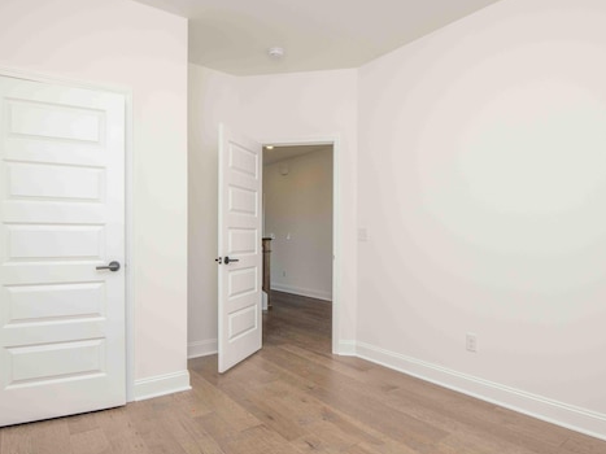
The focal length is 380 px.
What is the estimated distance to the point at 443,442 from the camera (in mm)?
2125

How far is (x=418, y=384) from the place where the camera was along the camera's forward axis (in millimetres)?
2991

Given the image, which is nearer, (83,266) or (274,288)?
(83,266)

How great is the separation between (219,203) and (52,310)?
4.62ft

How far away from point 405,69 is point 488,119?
3.12 feet

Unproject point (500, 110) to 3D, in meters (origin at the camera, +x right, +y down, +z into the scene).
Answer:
(1.41, -0.83, 2.76)

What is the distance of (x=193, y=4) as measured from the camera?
9.07 ft

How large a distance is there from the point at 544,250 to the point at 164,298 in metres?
2.68

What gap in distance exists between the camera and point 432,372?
3.05 metres

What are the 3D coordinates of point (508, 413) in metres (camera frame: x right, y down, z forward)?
(1.39, 1.27, 2.52)

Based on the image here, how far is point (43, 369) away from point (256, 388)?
1.42m

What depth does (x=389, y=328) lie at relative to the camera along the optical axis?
341cm

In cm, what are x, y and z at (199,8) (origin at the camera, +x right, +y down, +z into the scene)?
(-76, -159, 281)

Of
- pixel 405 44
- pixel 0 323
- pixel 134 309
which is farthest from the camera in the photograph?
pixel 405 44

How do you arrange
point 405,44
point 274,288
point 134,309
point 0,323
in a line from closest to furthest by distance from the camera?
point 0,323, point 134,309, point 405,44, point 274,288

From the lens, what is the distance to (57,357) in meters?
2.36

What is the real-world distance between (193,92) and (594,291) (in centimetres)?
361

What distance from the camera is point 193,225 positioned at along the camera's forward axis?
3691 millimetres

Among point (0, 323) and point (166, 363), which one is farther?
point (166, 363)

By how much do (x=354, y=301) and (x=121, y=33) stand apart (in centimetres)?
296

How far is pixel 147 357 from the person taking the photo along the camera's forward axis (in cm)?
268

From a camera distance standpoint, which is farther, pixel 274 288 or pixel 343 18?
pixel 274 288

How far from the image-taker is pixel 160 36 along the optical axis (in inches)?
111
